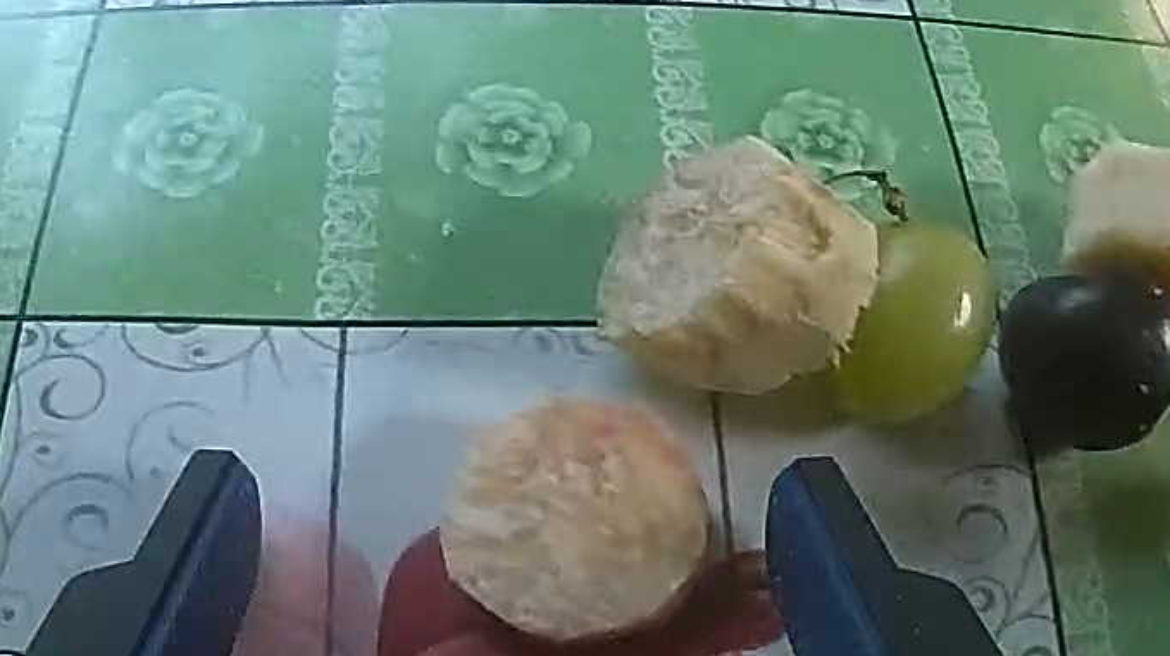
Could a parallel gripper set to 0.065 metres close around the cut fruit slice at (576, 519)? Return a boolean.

true

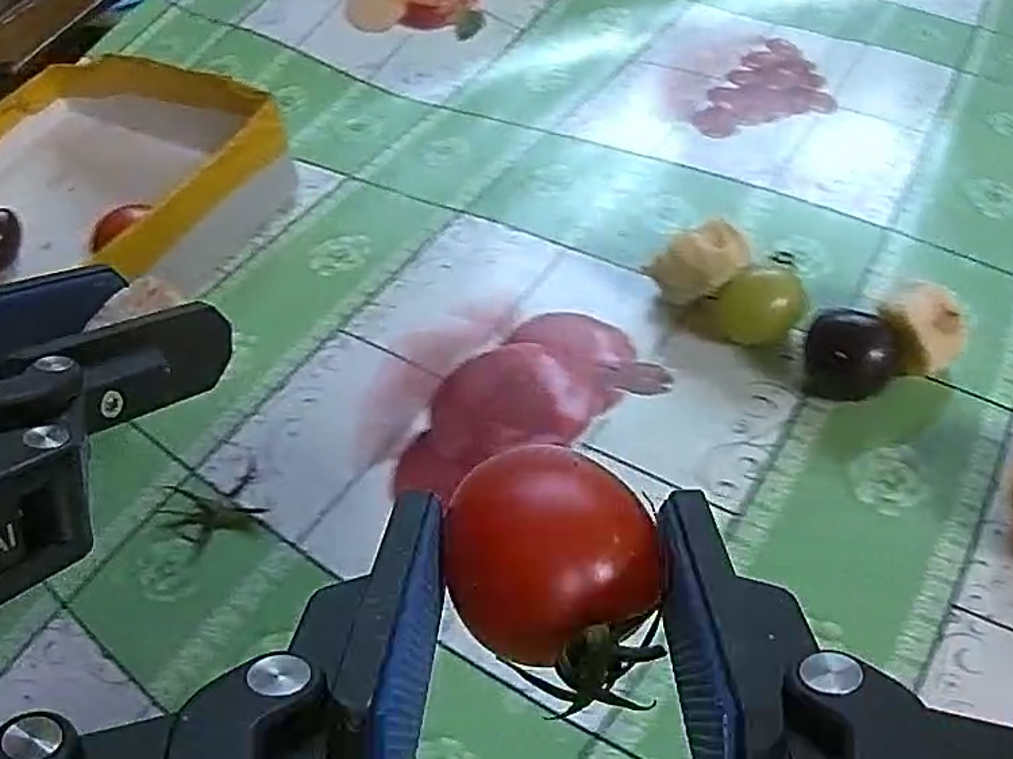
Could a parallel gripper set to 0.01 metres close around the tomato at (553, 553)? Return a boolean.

false

